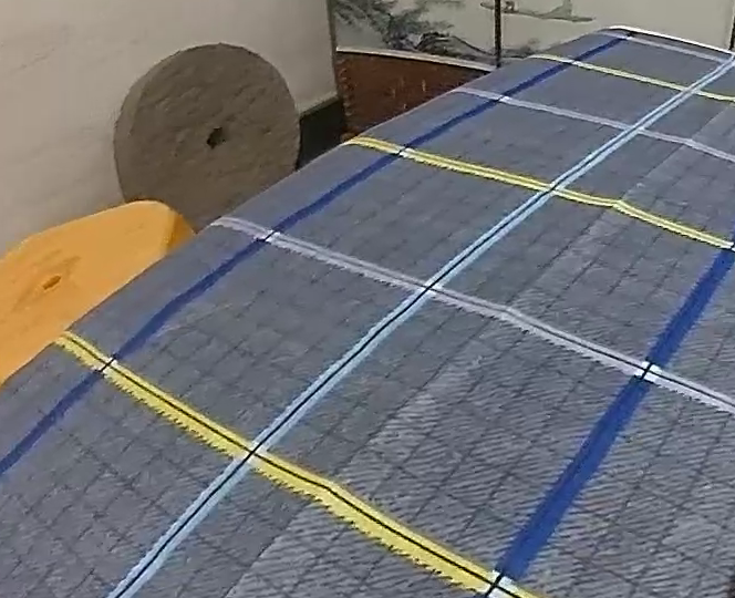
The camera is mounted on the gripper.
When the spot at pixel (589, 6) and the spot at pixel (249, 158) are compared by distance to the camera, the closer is the spot at pixel (589, 6).
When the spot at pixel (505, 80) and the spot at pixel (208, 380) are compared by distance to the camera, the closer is the spot at pixel (208, 380).
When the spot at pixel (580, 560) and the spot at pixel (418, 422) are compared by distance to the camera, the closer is the spot at pixel (580, 560).
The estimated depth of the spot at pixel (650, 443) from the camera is 8.4 inches.
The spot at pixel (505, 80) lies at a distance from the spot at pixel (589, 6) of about 32.6 inches.
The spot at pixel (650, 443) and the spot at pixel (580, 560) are 2.1 inches apart.
